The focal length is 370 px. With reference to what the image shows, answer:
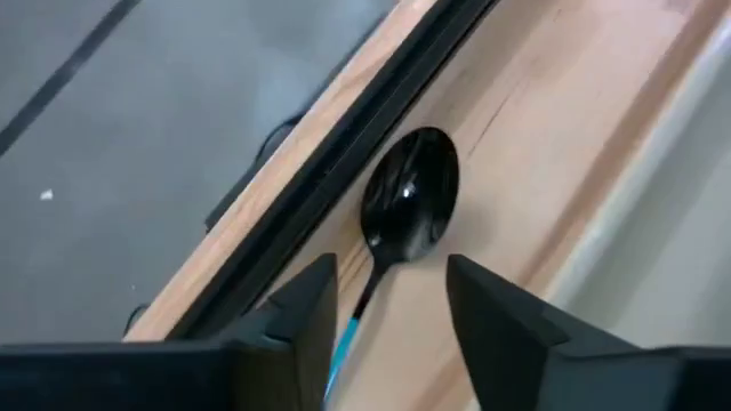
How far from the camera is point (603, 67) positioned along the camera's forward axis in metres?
0.18

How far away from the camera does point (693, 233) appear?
162 mm

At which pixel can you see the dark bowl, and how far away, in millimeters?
[411,203], 163 millimeters

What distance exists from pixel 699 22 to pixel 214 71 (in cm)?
90.1

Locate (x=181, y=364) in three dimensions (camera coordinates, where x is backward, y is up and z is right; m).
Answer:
(-0.035, -0.015, -0.018)

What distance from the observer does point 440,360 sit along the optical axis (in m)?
0.17

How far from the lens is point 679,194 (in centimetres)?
16.6

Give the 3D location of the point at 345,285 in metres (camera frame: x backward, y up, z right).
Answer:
(-0.176, -0.037, -0.011)

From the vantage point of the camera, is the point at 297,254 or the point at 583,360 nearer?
the point at 583,360

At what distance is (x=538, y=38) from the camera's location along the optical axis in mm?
189

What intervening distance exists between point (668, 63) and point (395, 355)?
0.628 feet

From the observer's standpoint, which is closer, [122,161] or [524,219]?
[524,219]

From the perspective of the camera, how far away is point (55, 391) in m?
0.04

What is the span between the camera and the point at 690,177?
6.56 inches

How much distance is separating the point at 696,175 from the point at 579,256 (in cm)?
6.5

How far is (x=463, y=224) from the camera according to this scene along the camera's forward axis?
0.576 feet

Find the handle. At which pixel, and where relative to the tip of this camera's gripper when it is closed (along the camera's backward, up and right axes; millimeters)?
[350, 331], offset (-61, -38, -19)

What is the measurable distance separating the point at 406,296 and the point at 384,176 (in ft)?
0.18

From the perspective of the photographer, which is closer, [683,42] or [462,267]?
[462,267]
